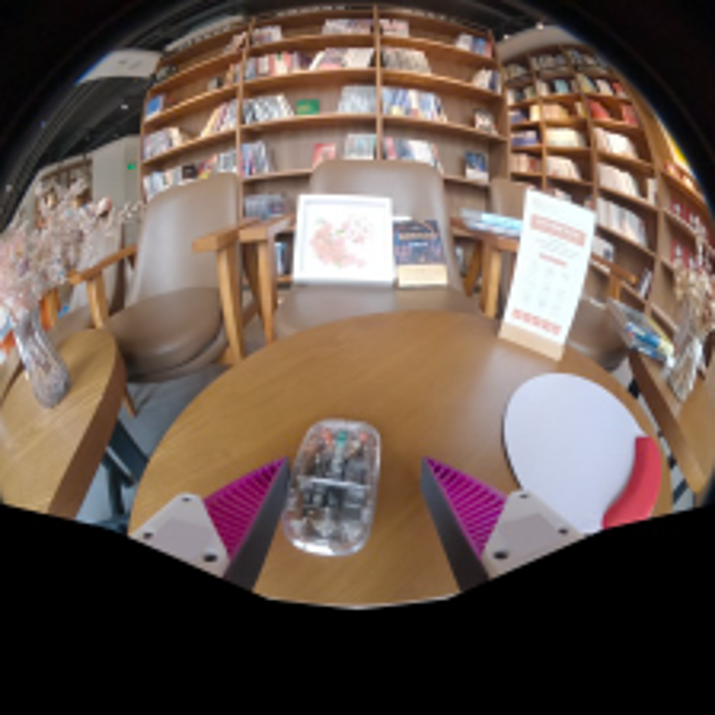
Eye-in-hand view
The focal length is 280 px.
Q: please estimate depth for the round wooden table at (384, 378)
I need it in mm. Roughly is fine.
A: 300 millimeters
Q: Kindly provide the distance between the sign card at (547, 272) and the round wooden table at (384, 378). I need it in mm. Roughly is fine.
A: 266 millimeters
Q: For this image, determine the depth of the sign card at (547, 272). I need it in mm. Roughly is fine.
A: 302 millimeters
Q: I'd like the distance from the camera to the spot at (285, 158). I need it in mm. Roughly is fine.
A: 1569 millimeters
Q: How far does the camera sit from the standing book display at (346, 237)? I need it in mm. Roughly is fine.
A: 797 millimeters
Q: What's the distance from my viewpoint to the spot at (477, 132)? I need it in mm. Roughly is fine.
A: 1248 millimeters
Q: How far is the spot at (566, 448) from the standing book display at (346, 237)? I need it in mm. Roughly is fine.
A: 781 millimeters
